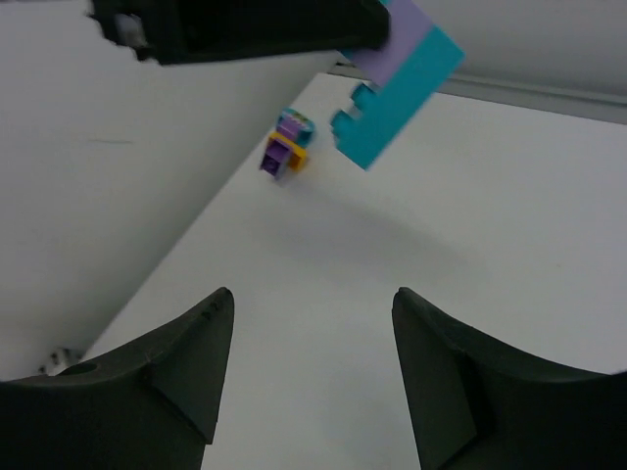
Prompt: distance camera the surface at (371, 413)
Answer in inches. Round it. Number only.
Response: 15

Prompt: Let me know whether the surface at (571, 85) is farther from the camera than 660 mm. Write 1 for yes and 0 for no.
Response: 0

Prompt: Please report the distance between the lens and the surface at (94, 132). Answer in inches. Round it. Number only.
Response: 24

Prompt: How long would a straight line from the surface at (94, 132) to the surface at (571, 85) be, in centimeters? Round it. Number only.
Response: 69

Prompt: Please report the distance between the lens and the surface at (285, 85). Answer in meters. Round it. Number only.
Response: 0.80

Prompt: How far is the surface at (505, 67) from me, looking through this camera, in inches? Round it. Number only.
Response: 21

